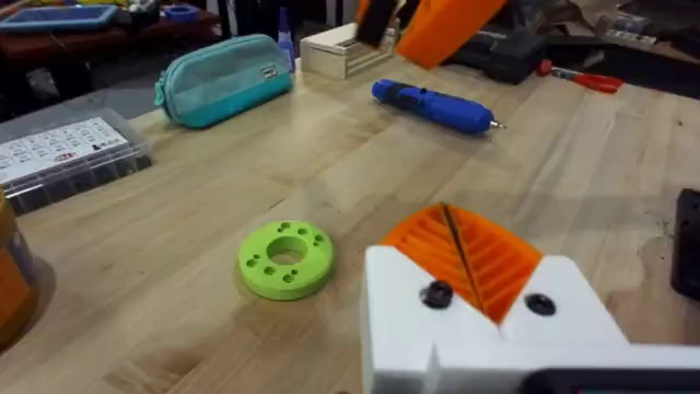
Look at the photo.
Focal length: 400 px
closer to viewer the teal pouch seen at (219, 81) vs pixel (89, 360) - pixel (89, 360)
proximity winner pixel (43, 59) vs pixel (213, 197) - pixel (213, 197)
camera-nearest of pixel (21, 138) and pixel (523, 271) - pixel (523, 271)
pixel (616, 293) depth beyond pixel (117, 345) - 6 cm
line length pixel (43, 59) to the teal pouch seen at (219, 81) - 97 cm
